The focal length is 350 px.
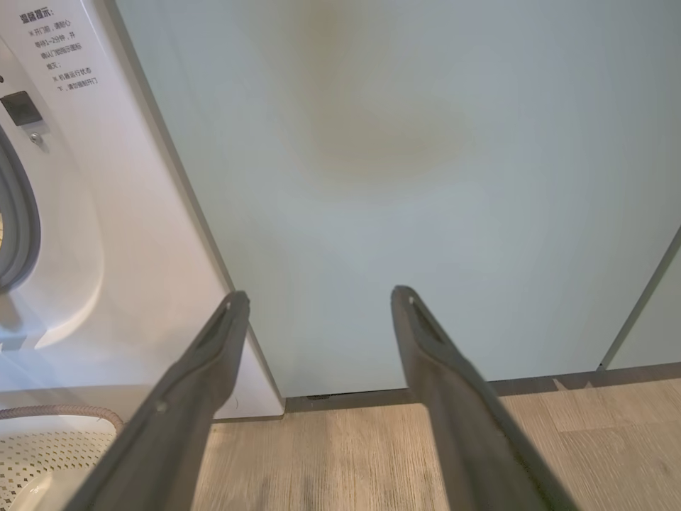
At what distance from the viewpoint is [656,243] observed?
317 millimetres

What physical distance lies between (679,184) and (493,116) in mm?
177

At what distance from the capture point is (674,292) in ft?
1.182

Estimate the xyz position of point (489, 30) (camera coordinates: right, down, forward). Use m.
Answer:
(0.090, -0.135, 0.207)

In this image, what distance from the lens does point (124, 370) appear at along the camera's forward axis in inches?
16.55

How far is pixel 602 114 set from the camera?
0.792ft

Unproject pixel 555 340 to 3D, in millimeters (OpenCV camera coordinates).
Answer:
(251, 99, 408)

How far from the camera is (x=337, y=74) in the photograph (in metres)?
0.218

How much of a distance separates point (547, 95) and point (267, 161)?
197 millimetres

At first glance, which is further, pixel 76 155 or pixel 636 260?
pixel 636 260

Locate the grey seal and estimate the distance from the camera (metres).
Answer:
(14,213), 0.292 metres

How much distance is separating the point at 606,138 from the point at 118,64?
0.339m

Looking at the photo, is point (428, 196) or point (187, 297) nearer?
point (428, 196)

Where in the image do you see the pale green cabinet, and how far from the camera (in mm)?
(436, 142), 250 mm

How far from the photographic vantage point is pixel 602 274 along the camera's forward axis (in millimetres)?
341

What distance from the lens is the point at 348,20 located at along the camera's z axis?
0.200 metres

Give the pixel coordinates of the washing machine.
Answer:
(103, 235)

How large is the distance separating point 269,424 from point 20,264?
1.285 feet

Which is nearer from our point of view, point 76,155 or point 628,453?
point 76,155

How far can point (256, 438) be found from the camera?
516mm
